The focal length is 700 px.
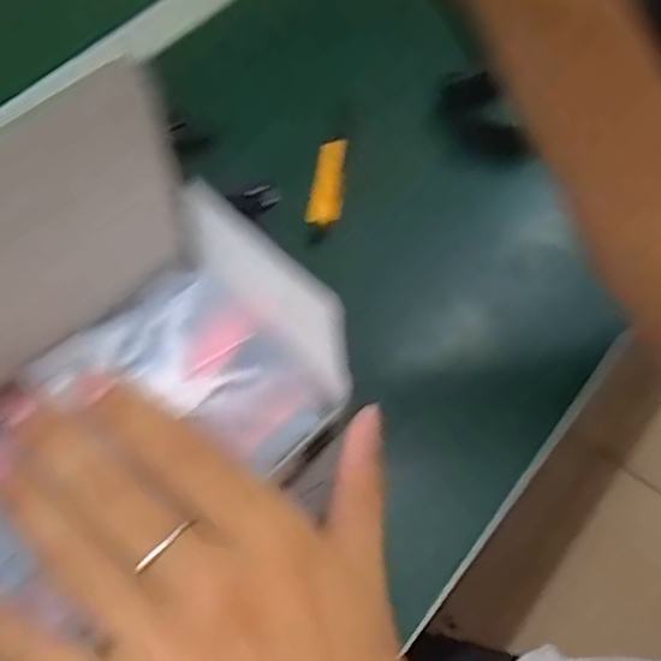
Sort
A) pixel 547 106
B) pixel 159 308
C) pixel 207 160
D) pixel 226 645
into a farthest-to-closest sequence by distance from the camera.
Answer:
pixel 207 160, pixel 547 106, pixel 159 308, pixel 226 645

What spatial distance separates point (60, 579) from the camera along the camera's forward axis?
0.205 metres

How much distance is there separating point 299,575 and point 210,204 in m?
0.120

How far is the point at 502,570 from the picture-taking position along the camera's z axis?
120.3cm

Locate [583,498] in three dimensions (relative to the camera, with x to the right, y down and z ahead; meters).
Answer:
(0.418, 0.277, 1.149)

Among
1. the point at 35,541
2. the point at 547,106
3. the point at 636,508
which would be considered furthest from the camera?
the point at 636,508

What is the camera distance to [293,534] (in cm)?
21.4

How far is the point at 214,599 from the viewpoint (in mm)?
197

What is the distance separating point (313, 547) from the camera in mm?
215

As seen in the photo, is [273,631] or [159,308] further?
[159,308]

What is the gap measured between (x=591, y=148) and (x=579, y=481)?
0.960 metres

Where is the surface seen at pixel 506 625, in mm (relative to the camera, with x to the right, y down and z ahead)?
(303, 507, 1194)

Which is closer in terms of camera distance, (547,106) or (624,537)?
(547,106)

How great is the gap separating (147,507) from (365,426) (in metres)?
0.084

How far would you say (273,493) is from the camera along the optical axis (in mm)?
222

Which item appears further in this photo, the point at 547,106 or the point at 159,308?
the point at 547,106

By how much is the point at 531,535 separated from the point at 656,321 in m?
0.941

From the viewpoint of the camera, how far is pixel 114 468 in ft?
0.705

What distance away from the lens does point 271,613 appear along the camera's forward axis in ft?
0.651

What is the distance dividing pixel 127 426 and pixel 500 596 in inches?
44.47

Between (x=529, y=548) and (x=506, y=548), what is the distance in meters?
0.039

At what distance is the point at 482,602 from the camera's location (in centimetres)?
120.8

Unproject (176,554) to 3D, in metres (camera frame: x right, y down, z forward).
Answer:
(-0.045, 0.065, 0.203)
